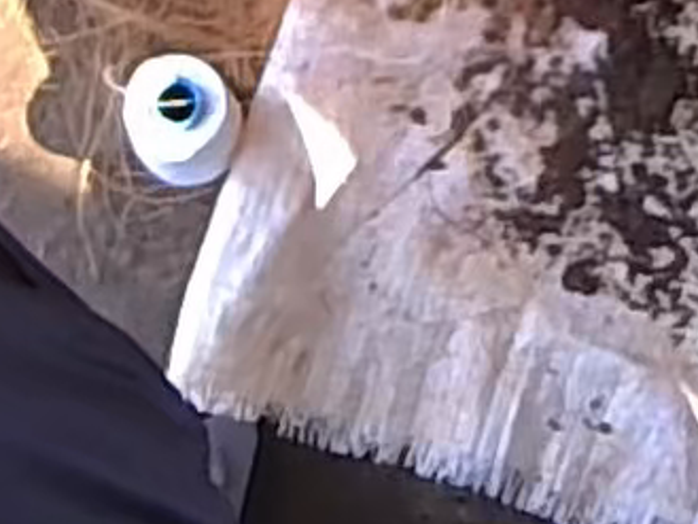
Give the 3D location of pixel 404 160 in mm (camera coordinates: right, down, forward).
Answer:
(30, -55, 764)

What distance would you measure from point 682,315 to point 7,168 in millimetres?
374

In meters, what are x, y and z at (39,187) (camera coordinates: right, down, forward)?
(-0.168, -0.040, 0.764)

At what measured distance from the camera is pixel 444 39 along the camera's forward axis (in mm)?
761

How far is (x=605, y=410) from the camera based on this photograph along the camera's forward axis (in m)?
0.750

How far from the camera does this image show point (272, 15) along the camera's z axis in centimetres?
75.2

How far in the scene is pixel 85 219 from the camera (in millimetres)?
754

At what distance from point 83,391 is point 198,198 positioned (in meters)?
0.411

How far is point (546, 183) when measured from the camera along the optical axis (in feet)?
2.517

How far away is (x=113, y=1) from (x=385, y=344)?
23.5 centimetres

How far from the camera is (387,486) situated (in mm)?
753

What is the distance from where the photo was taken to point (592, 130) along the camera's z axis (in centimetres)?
76.7

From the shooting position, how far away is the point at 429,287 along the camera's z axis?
2.500ft

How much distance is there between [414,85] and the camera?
0.761 m

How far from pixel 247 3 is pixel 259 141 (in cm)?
8.6

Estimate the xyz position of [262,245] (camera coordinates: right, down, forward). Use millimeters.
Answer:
(-44, -9, 715)

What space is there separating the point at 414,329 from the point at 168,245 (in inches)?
5.55

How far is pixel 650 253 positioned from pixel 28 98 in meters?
0.348
